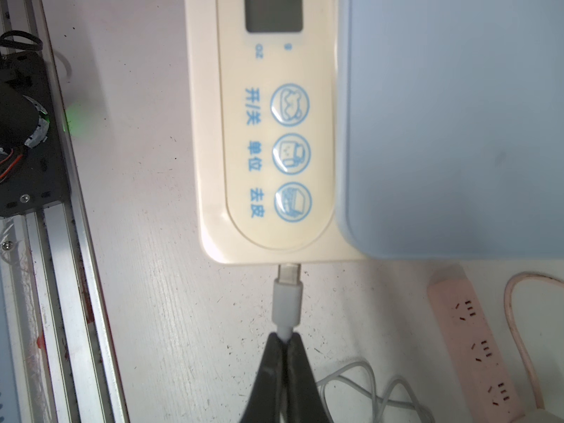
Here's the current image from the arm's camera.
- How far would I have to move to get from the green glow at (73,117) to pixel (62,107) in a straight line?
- 1.9 centimetres
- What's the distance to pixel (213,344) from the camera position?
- 27.0 centimetres
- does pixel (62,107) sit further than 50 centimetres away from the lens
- nope
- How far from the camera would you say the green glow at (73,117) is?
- 30.7 centimetres
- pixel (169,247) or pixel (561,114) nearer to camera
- pixel (561,114)
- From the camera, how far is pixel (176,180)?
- 30.4 centimetres
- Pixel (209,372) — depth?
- 26.4 centimetres
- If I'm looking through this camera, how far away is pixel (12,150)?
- 27.1 centimetres
